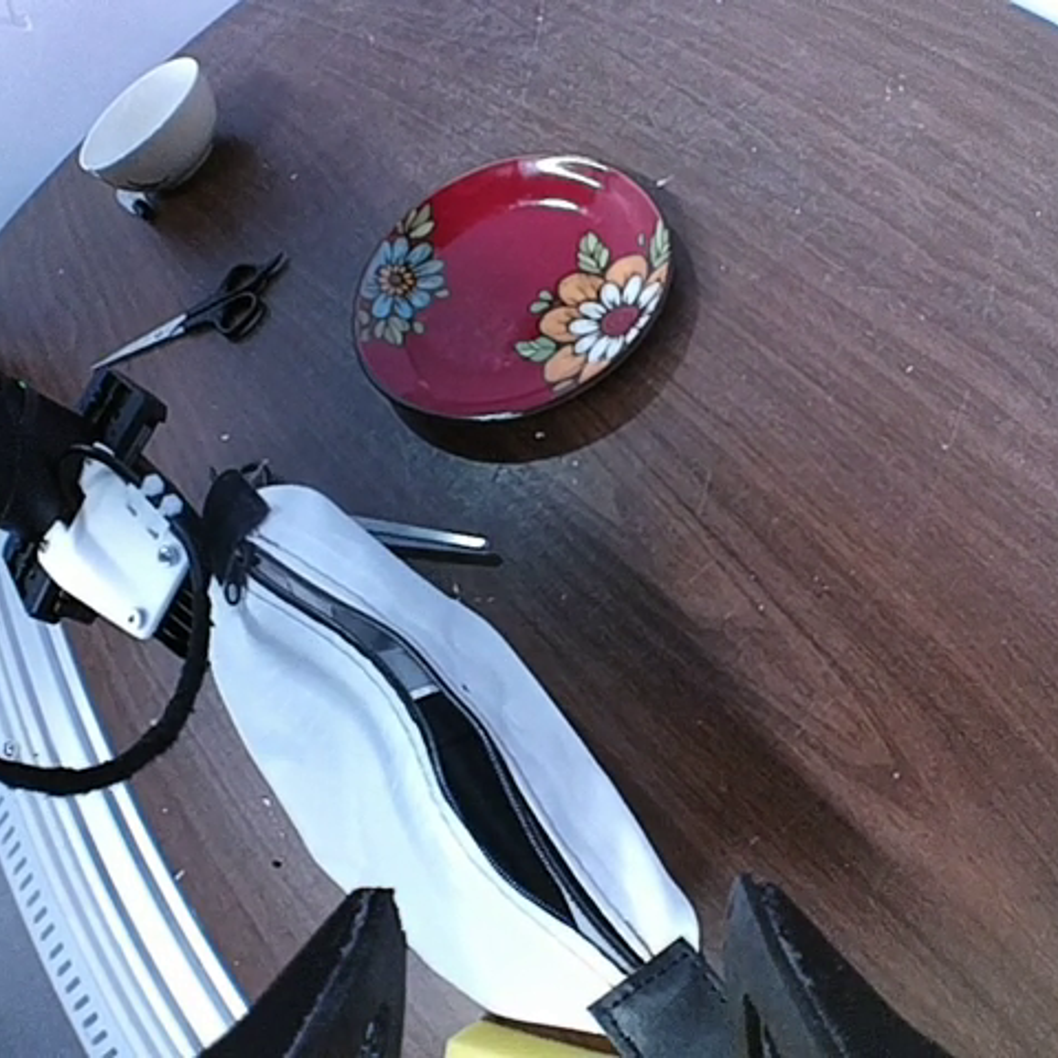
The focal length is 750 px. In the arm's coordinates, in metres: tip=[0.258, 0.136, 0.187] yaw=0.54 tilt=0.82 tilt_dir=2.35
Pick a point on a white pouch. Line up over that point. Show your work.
White pouch: pixel (439, 783)
Going straight down, the gripper lands at: (685, 849)
Gap right in the image ≈ -0.052 m
Gap up in the image ≈ 0.023 m
Image right, in the arm's axes = (cos(yaw), sin(yaw)) = (cos(0.54), sin(0.54)) = (0.858, 0.514)
Image up, in the arm's axes = (-sin(yaw), cos(yaw)) = (-0.514, 0.858)
Move = gap right · image right + gap up · image up = -0.052 · (0.858, 0.514) + 0.023 · (-0.514, 0.858) = (-0.056, -0.007) m
New position = tip + move = (0.258, 0.136) + (-0.056, -0.007) = (0.202, 0.129) m
Distance to move = √((-0.056)² + (-0.007)²) = 0.056 m
Lined up to begin with (within 0.02 m)? 0.056 ≥ 0.02, so no
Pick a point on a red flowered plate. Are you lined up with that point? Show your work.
Red flowered plate: pixel (523, 281)
Going straight down, the gripper lands at: (685, 849)
Gap right in the image ≈ -0.057 m
Gap up in the image ≈ 0.255 m
Image right, in the arm's axes = (cos(yaw), sin(yaw)) = (cos(0.54), sin(0.54)) = (0.858, 0.514)
Image up, in the arm's axes = (-sin(yaw), cos(yaw)) = (-0.514, 0.858)
Move = gap right · image right + gap up · image up = -0.057 · (0.858, 0.514) + 0.255 · (-0.514, 0.858) = (-0.180, 0.189) m
New position = tip + move = (0.258, 0.136) + (-0.180, 0.189) = (0.078, 0.325) m
Distance to move = √((-0.180)² + 0.189²) = 0.261 m
Lined up (within 0.02 m)? 0.261 ≥ 0.02, so no
